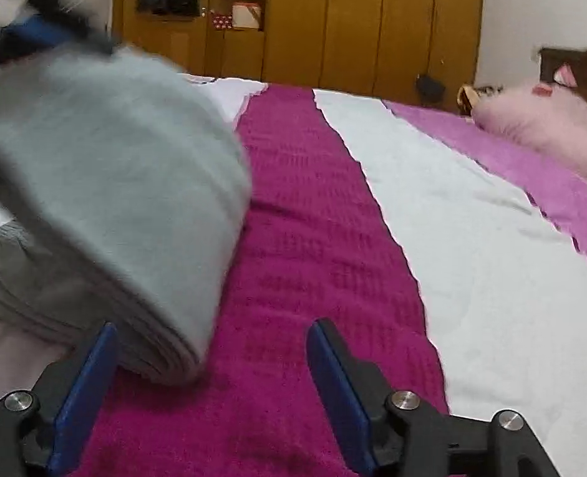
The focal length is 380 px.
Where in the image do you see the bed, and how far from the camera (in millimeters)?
[461, 257], 321 millimeters

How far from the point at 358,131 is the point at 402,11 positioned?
2.24 m

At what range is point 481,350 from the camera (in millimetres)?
213

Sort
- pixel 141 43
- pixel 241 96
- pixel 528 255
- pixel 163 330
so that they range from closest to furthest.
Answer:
1. pixel 163 330
2. pixel 528 255
3. pixel 241 96
4. pixel 141 43

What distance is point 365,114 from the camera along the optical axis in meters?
0.98

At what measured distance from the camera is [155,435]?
12.6 cm

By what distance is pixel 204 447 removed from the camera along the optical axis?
0.13 meters

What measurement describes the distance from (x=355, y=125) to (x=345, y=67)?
2017 mm

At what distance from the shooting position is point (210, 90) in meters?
1.02

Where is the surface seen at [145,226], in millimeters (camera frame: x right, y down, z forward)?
(-60, -5, 147)

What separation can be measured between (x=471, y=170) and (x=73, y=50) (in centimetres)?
60.5

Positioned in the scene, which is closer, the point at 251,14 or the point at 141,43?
the point at 251,14

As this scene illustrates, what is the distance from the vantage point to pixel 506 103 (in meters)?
1.25

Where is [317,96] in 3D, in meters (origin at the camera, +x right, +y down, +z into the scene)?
(0.093, -0.461, 1.209)

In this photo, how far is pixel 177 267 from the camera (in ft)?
0.50

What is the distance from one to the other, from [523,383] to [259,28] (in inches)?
113.53

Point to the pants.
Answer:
[112, 181]

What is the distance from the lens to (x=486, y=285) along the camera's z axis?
0.931ft
